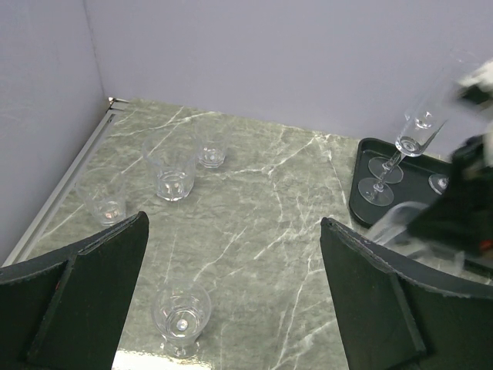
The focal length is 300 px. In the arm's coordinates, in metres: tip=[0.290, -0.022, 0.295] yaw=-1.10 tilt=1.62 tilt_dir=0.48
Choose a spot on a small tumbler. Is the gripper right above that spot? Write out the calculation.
Small tumbler: at (100, 186)
Spot straight below the gripper: (204, 359)
Error right in the image ≈ -0.194 m
Error up in the image ≈ 0.238 m
Image right, in the arm's axes = (cos(yaw), sin(yaw)) = (cos(-1.10), sin(-1.10)) = (0.454, -0.891)
Image up, in the arm's axes = (-sin(yaw), cos(yaw)) = (0.891, 0.454)
Move = error right × image right + error up × image up = -0.194 × (0.454, -0.891) + 0.238 × (0.891, 0.454) = (0.124, 0.281) m
Target = tip + move = (0.290, -0.022) + (0.124, 0.281) = (0.414, 0.259) m
Length of the move = √(0.124² + 0.281²) = 0.307 m
Lined up (within 0.02 m)? 0.307 ≥ 0.02, so no
